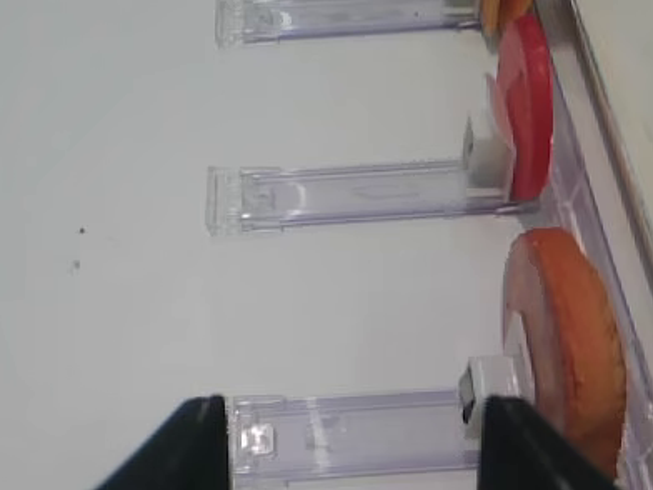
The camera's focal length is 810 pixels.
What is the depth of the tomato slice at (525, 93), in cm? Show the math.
Real span ≈ 8.0 cm
Opposite edges: (518, 18), (535, 197)
Apparent span = sqrt((535 - 518)^2 + (197 - 18)^2) = 180 px
Distance = focal length * real span / apparent span = 810 * 8.0 / 180 = 36.0 cm
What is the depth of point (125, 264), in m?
0.386
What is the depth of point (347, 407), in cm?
33.8
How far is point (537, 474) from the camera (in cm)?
9.2
